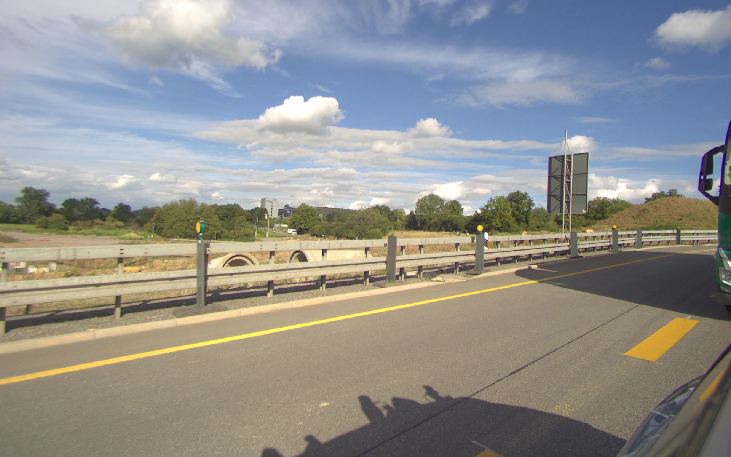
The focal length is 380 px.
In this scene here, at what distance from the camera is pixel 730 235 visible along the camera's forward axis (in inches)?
239

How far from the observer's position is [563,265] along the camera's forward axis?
14237 mm

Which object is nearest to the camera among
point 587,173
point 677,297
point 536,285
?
point 677,297

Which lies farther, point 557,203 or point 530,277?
point 557,203

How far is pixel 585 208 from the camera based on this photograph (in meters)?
19.2

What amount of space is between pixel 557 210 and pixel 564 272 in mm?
9393

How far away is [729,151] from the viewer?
20.5 ft

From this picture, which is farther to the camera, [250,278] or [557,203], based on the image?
[557,203]

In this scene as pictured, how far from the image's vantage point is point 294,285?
915 cm

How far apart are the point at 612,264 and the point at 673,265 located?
233cm

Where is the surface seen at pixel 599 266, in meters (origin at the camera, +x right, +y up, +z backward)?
(8.67, -1.49, -13.74)

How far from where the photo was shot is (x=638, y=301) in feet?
24.6

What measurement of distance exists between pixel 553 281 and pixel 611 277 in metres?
2.26

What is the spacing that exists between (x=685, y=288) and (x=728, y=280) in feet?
11.4

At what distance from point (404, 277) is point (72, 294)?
7.42m

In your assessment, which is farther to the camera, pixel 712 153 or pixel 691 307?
pixel 691 307

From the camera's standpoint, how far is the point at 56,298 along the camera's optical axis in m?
5.16

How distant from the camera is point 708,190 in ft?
21.3

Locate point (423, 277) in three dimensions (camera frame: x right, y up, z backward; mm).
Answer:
(1828, -1478, -10927)

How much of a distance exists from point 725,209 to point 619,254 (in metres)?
14.9

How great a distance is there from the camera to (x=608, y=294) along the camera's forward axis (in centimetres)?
832

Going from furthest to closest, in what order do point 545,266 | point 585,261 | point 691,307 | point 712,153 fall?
point 585,261 > point 545,266 > point 691,307 > point 712,153

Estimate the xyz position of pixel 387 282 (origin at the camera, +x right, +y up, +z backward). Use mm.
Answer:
(641, -1329, -8928)
